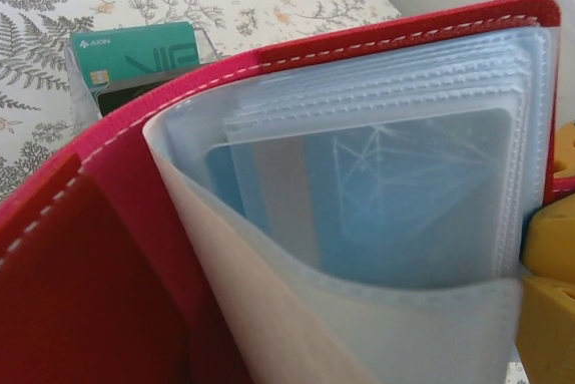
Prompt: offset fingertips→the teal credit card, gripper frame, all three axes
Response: Left by 13.2 centimetres, then up by 1.8 centimetres, then forward by 19.6 centimetres.

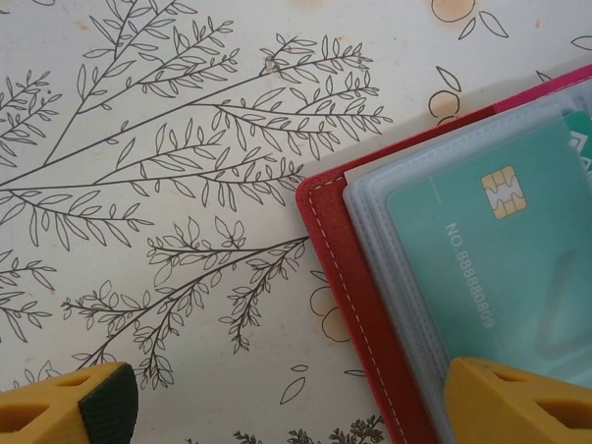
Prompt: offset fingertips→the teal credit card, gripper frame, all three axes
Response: Right by 5.1 centimetres, then up by 3.2 centimetres, then forward by 1.6 centimetres.

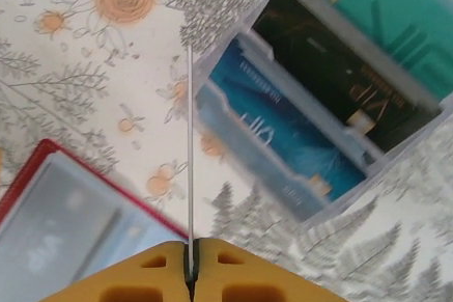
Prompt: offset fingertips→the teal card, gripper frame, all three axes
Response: Right by 9.7 centimetres, then up by 3.2 centimetres, then forward by 12.3 centimetres.

